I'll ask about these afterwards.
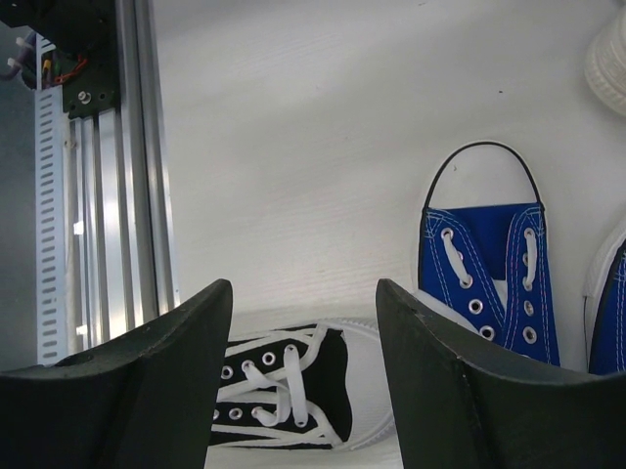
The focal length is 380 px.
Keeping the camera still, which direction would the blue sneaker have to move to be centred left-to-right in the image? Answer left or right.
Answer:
Left
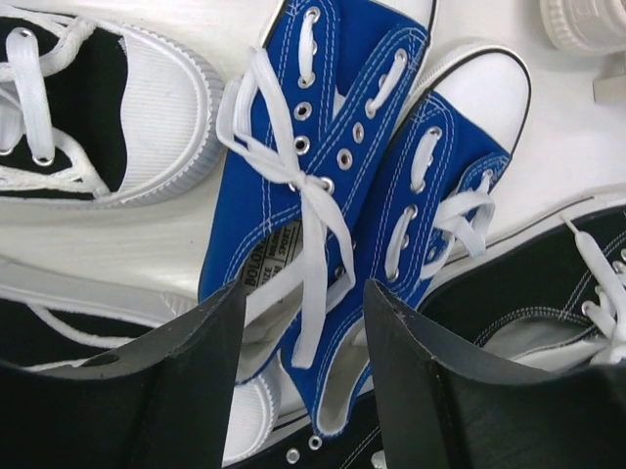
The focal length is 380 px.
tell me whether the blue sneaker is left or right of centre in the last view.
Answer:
Right
